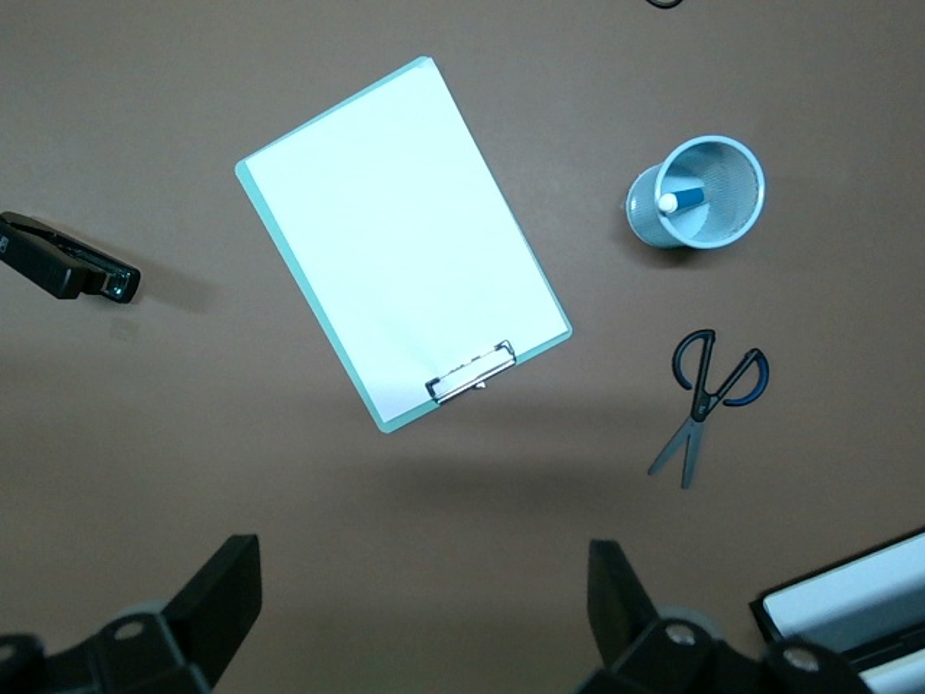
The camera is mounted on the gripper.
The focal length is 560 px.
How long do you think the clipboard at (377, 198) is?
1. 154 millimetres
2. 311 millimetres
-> 2
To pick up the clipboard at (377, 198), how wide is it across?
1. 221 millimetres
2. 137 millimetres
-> 1
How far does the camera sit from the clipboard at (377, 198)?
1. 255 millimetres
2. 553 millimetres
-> 2
